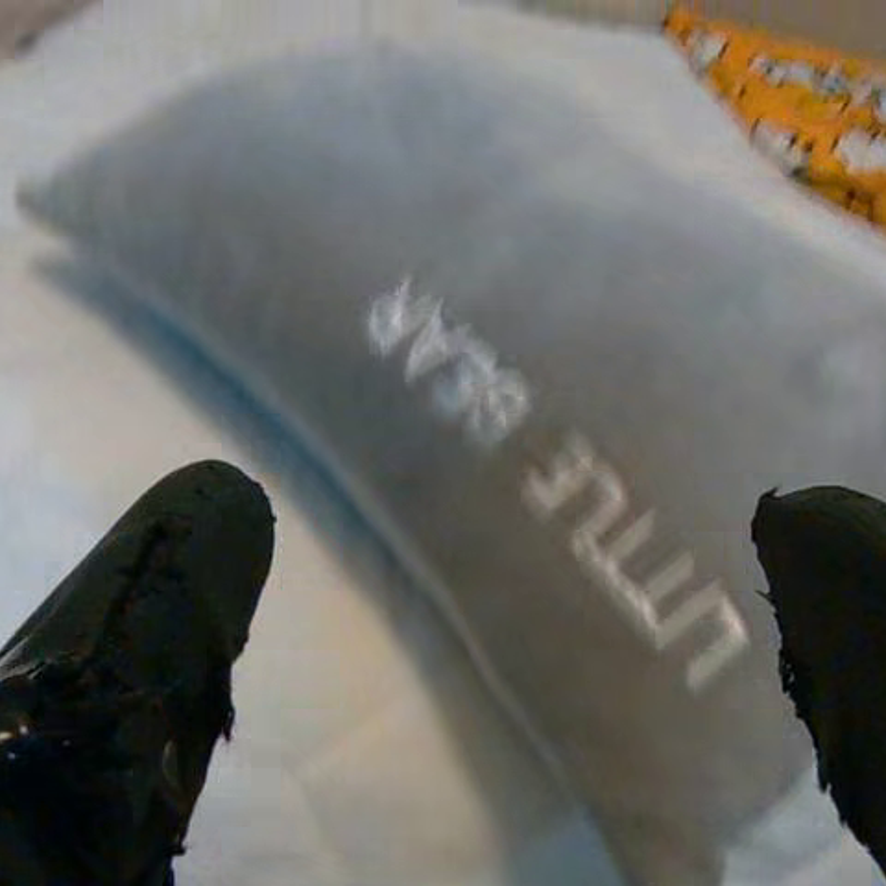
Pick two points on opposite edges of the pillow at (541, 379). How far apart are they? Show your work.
Physical size ≈ 18.5 cm
Edge pixels: (378, 527), (734, 205)
Size in pixels = √((734 − 378)² + (527 − 205)²) = 480 px
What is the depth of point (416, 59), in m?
0.336
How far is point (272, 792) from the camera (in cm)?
26.4
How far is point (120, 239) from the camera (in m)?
0.333
